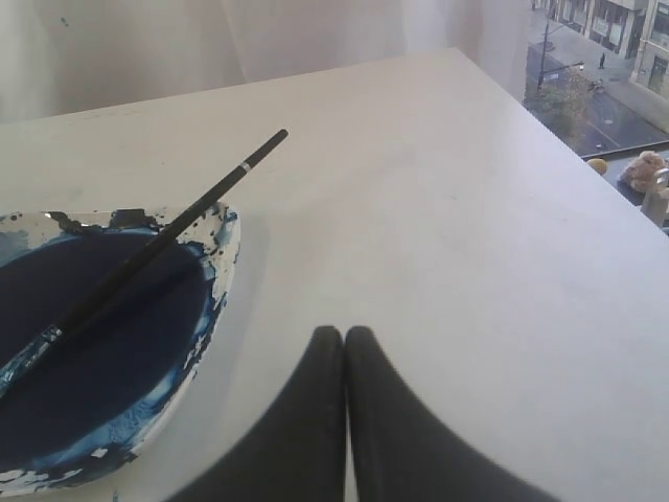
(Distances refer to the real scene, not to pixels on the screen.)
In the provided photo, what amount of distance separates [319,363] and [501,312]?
25.2cm

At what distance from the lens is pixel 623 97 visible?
7.065 feet

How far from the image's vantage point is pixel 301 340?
0.33 metres

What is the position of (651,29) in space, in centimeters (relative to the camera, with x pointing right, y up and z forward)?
(149.6, 93.5, 243.6)

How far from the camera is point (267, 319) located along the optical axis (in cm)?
34.4

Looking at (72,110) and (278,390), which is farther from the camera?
(72,110)

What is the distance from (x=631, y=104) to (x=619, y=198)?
203.0cm

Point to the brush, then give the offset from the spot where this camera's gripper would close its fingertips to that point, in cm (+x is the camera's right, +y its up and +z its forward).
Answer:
(158, 247), offset (-13.3, 2.0, 26.9)

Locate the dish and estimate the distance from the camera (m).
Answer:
[221,263], 0.381 m

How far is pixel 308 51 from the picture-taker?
756 mm

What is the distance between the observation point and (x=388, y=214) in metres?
0.42

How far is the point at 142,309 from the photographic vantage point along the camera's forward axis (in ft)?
1.18

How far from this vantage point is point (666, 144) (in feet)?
6.05

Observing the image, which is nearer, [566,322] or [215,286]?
[566,322]

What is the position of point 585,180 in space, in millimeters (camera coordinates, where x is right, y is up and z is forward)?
(207, 40, 425)

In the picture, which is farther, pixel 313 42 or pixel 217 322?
pixel 313 42

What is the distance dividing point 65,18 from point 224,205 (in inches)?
18.46

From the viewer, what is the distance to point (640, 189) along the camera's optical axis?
156.1 centimetres
